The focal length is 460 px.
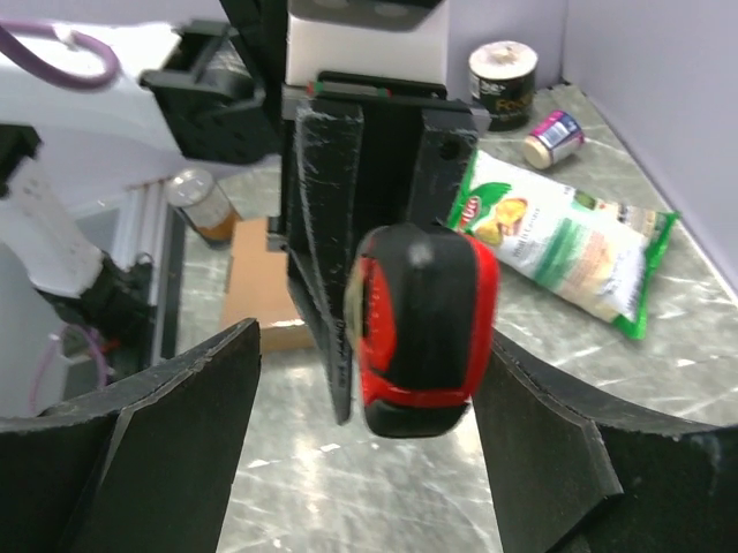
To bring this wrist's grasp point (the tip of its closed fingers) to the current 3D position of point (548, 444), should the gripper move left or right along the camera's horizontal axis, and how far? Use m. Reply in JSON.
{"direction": "right", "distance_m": 0.036}

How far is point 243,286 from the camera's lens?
23.36 inches

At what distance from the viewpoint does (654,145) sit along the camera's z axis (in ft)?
2.080

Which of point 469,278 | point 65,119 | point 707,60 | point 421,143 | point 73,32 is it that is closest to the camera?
point 469,278

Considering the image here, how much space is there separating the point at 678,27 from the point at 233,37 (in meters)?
0.544

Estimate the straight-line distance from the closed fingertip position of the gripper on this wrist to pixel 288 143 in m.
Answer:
0.082

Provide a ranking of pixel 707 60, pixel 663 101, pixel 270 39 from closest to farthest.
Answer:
pixel 270 39
pixel 707 60
pixel 663 101

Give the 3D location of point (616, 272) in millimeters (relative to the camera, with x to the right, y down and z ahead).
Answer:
(265, -1, 501)

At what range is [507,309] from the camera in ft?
1.887

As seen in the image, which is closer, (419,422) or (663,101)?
(419,422)

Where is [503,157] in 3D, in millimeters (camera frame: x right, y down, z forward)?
(198, -184, 715)

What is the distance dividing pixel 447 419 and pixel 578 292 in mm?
498

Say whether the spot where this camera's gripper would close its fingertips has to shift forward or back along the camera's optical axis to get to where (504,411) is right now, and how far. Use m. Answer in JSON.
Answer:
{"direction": "back", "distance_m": 0.042}

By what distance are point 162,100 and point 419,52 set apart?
0.534ft

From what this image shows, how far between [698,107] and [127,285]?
79.2 cm

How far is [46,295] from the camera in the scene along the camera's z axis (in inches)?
21.22

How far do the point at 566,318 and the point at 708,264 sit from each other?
191mm

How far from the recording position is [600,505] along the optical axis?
0.206 feet

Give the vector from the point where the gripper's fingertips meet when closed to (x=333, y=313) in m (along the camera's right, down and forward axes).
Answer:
(-0.012, -0.003, 0.025)

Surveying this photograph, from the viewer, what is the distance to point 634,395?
0.492 meters

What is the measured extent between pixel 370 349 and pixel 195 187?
0.645 meters

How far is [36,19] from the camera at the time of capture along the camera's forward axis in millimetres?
585

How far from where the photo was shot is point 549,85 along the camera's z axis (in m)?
0.816

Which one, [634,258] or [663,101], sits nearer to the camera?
[634,258]

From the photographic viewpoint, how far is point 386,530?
467 mm

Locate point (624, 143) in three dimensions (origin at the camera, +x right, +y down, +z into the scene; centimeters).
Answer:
(38.5, -20.4, 70.2)

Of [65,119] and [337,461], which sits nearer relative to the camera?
[65,119]
